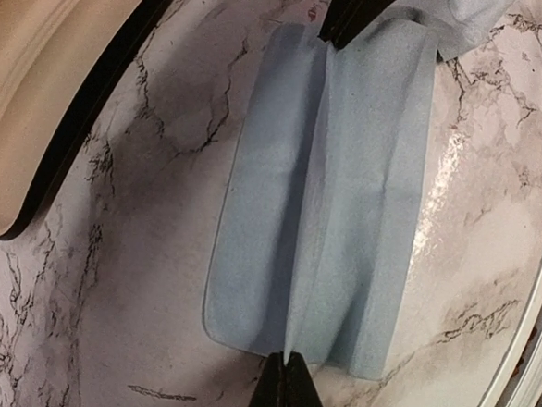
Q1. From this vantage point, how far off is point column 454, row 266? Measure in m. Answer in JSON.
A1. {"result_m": 0.105}

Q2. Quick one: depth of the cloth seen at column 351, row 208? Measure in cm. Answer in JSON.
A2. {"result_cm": 10.9}

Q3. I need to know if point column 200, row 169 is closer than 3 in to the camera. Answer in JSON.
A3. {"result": false}

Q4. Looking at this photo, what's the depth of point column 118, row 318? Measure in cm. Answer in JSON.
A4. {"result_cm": 10.8}

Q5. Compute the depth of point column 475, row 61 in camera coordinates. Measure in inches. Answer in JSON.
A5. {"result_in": 4.7}

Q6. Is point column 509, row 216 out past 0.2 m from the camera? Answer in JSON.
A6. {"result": false}

